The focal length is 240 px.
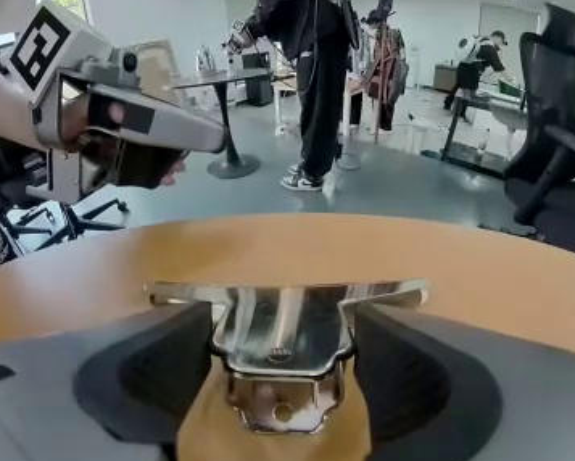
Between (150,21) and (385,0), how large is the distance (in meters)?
2.80

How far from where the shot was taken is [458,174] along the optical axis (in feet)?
5.88

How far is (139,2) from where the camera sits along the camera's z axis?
1829 millimetres

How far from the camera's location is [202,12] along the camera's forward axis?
2.38 meters

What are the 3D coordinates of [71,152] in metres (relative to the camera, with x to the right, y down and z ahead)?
(-0.151, -0.047, 0.127)

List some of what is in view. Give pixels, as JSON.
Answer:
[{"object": "clip", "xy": [281, 344]}]

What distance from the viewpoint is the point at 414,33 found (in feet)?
12.33

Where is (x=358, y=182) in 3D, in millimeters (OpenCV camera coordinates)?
(553, -356, 1813)

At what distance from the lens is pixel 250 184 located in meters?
1.89

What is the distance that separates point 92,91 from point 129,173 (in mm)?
68

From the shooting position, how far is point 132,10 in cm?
184.4

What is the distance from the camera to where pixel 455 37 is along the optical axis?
11.404 feet

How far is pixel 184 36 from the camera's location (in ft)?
8.01

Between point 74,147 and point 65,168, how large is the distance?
17mm

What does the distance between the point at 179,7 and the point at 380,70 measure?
2.77 m
